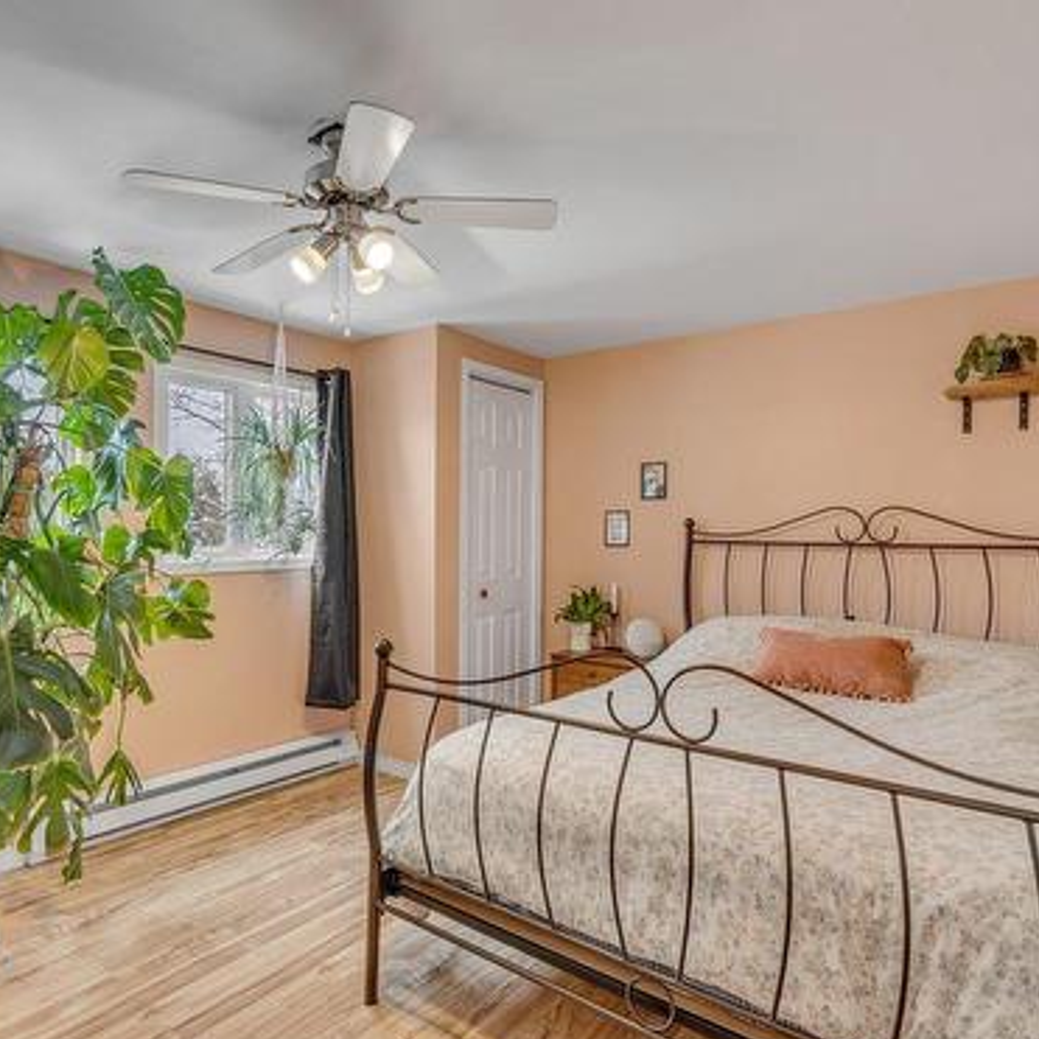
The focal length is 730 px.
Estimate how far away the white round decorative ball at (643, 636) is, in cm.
385.0
